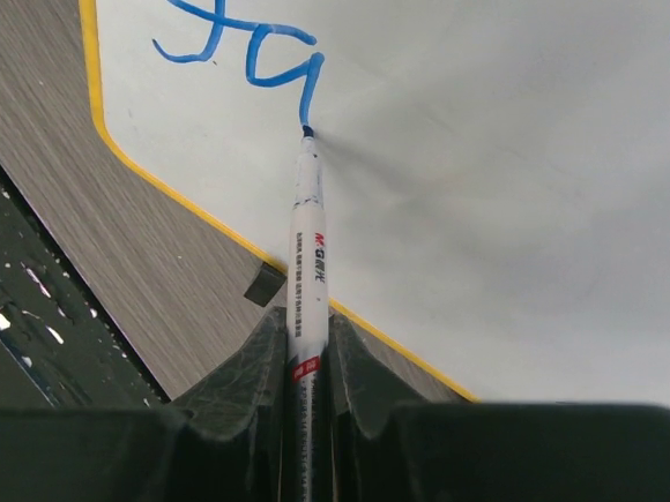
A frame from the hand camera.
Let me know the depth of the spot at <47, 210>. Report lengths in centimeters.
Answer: 27.4 cm
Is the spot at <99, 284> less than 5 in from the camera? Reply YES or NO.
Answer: NO
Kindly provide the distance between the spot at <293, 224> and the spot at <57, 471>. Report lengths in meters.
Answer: 0.110 m
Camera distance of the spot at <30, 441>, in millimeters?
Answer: 32 mm
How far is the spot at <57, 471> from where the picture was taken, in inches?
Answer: 1.2 in
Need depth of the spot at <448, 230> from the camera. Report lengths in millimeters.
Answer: 166 mm
